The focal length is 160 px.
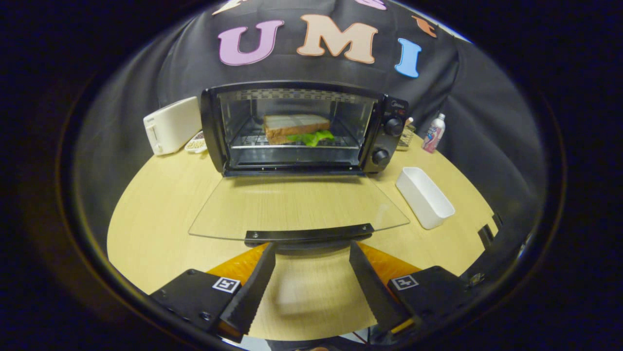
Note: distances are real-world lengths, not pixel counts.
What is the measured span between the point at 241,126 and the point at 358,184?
0.28m

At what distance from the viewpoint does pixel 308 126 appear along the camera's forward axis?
261mm

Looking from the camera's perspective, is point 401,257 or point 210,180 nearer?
point 401,257

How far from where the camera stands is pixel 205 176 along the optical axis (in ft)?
0.96

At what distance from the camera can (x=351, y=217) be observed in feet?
0.83

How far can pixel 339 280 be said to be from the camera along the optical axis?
6.68 inches

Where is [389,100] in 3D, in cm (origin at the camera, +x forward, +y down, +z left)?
(20.7, -15.2, -12.2)

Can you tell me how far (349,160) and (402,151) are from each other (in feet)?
0.99

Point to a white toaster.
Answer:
[171,126]

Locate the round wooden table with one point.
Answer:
(161, 214)

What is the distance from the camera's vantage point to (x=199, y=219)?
212 millimetres

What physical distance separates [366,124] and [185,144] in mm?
531

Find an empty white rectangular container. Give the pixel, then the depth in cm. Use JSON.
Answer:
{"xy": [424, 197], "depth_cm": 24.1}

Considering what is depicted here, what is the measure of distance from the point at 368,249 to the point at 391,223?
155 millimetres

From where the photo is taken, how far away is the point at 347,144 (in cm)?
31.2

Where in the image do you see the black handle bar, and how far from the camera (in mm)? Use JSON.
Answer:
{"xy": [309, 234], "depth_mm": 176}

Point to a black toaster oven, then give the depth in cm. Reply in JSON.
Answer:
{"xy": [302, 127], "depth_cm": 25.8}

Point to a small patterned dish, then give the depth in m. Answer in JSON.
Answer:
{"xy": [196, 143], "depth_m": 0.356}

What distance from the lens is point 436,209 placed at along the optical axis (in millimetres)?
252

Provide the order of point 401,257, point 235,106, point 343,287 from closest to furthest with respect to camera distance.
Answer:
1. point 343,287
2. point 401,257
3. point 235,106

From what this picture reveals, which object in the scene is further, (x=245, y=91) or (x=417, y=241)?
(x=417, y=241)

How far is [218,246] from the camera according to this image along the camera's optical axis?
18.4 cm

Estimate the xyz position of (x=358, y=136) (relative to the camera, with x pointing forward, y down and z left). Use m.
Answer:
(0.290, -0.101, -0.086)
